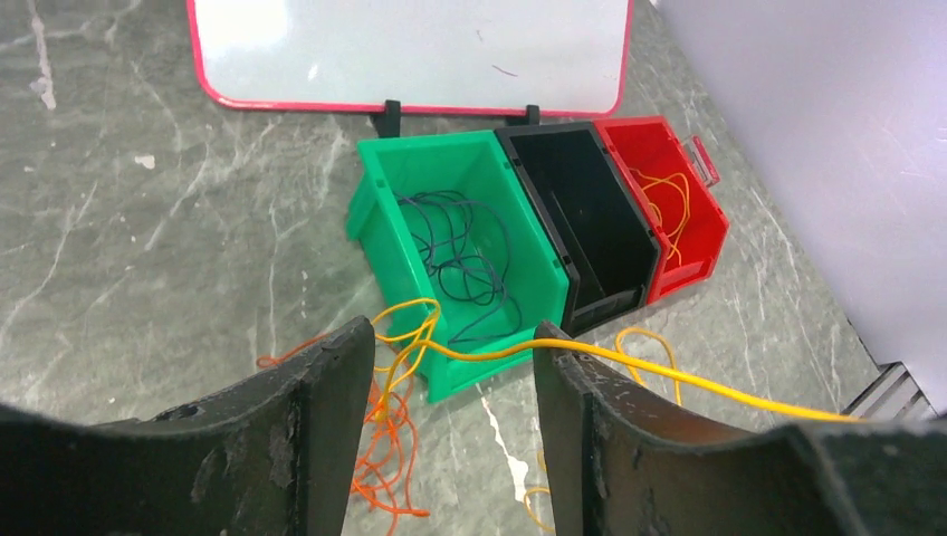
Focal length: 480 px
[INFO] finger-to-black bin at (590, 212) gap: 35.3 centimeters.
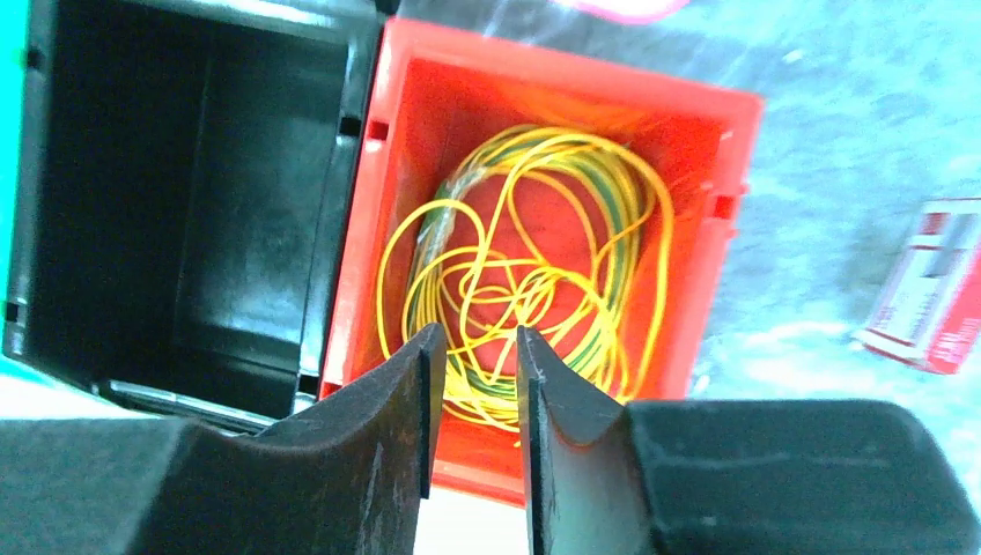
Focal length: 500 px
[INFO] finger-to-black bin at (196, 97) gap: 19.1 centimeters.
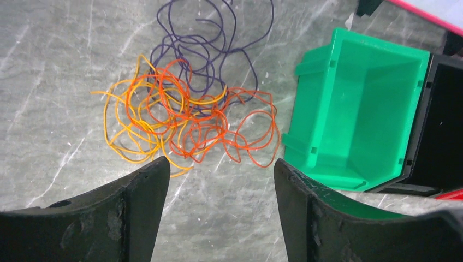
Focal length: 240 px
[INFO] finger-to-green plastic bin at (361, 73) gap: 26.9 centimeters.
